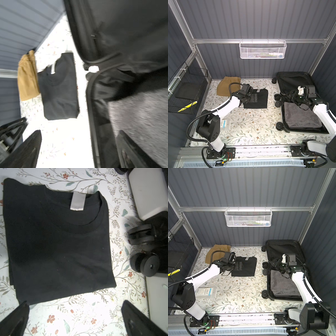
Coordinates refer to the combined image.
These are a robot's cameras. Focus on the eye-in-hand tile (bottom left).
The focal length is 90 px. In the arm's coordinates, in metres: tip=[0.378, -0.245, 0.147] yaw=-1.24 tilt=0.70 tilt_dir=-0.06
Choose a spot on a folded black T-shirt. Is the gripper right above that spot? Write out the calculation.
Folded black T-shirt: pixel (57, 248)
Going straight down, the gripper lands at: (58, 287)
Gap right in the picture ≈ -0.005 m
Gap up in the picture ≈ 0.077 m
Picture right, in the arm's axes = (cos(yaw), sin(yaw)) = (cos(-1.24), sin(-1.24)) = (0.325, -0.946)
Picture up, in the arm's axes = (-sin(yaw), cos(yaw)) = (0.946, 0.325)
Move = gap right × picture right + gap up × picture up = -0.005 × (0.325, -0.946) + 0.077 × (0.946, 0.325) = (0.071, 0.030) m
New position = tip + move = (0.378, -0.245) + (0.071, 0.030) = (0.449, -0.215) m
Length of the move = √(0.071² + 0.030²) = 0.077 m
Lined up (within 0.02 m)? 0.077 ≥ 0.02, so no
